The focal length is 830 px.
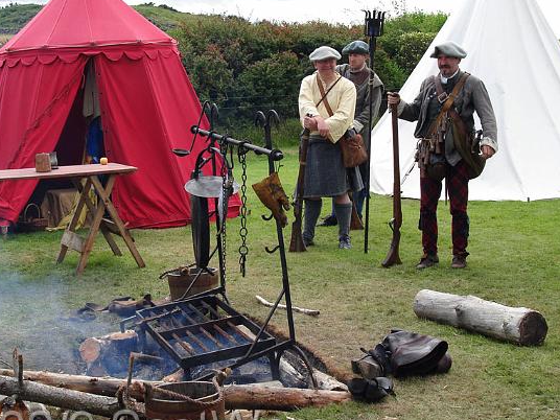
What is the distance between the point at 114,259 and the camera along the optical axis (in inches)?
276

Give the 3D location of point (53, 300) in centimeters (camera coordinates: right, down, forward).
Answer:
(-158, 63, 576)

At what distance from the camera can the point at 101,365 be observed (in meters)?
4.26

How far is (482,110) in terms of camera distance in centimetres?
612

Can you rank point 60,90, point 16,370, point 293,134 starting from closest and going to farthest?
point 16,370, point 60,90, point 293,134

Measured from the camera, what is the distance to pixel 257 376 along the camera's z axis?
4.21 m

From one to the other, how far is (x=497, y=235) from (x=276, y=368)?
160 inches

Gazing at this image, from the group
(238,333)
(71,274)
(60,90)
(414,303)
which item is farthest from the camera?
(60,90)

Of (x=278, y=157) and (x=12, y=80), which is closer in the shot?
(x=278, y=157)

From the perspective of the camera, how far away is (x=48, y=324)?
5.14m

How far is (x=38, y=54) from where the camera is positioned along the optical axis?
321 inches

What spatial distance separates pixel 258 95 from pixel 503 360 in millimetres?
12663

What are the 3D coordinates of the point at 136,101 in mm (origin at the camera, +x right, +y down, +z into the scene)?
(-1444, -1087, 8283)

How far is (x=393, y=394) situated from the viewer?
154 inches

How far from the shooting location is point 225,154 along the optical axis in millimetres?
4311

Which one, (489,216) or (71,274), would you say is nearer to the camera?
(71,274)

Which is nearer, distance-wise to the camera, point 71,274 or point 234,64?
point 71,274

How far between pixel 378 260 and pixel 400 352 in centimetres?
264

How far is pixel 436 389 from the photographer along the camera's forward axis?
4015 millimetres

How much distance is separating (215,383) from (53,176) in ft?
11.2

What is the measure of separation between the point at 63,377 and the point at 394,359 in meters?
1.61

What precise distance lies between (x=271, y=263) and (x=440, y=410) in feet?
10.3

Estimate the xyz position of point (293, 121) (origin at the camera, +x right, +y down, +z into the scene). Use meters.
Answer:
(0.26, -1.78, 16.64)
